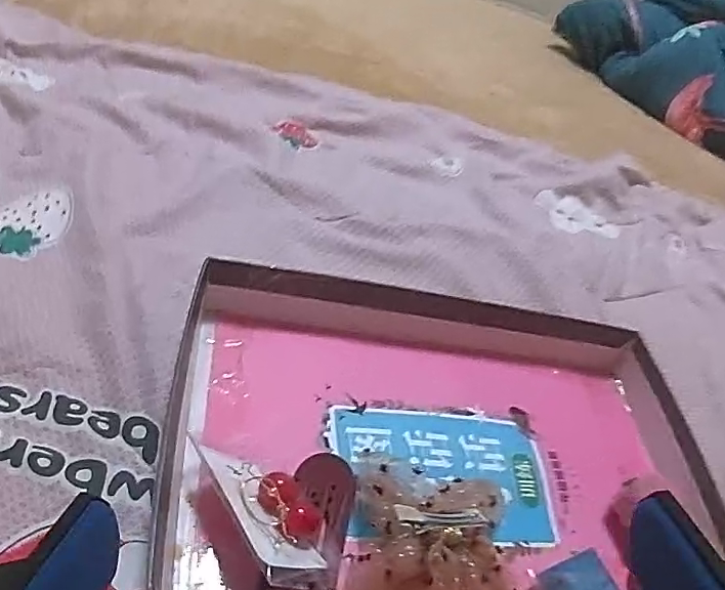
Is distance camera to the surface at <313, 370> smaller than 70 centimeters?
yes
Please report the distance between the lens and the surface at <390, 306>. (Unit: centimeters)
38.8
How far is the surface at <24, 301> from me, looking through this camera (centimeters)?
32.5
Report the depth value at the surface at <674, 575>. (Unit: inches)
3.5
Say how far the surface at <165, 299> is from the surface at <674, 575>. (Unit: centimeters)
32.2
